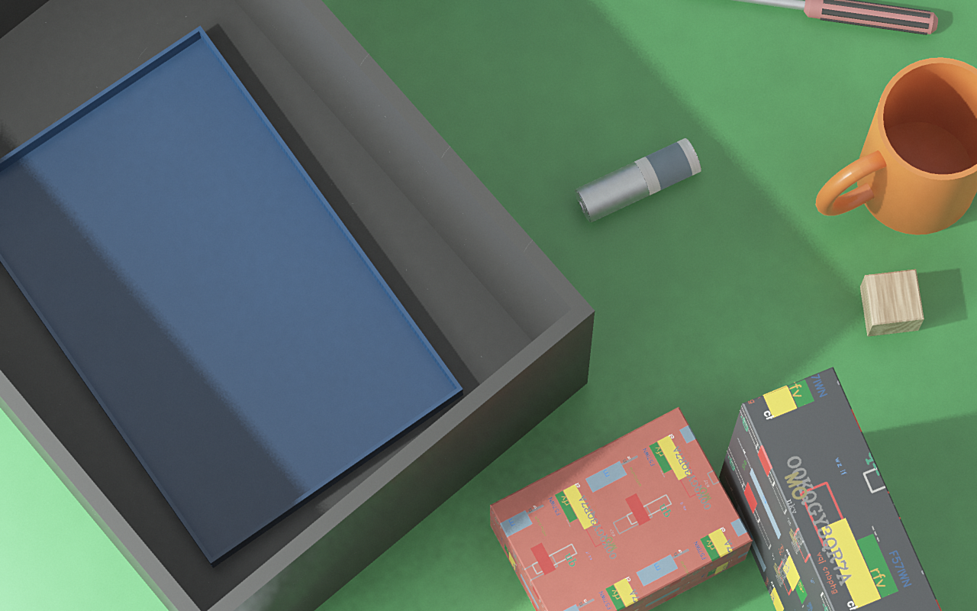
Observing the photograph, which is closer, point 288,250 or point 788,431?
point 788,431

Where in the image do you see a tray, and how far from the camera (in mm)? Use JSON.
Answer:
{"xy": [211, 297], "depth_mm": 1906}

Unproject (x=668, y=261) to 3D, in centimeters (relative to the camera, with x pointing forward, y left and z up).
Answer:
(191.6, -10.2, 2.5)

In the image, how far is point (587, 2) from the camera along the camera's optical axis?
195.3cm

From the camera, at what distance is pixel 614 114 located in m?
1.937

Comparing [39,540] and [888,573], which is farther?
[39,540]

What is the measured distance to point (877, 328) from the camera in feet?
6.186

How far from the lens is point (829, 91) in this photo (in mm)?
1939

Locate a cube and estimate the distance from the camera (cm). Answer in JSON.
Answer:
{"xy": [891, 302], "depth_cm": 187.9}

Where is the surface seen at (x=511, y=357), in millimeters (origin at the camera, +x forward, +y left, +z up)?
(1900, -13, -29)

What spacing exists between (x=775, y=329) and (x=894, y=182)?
0.386ft

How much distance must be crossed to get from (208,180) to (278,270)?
66 millimetres

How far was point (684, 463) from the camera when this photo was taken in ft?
5.979

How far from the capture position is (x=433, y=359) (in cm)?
189.4

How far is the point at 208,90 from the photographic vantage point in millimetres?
1935

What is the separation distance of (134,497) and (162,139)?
0.678 ft

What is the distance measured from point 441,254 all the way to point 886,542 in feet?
1.169

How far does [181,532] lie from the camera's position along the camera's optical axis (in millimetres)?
1877
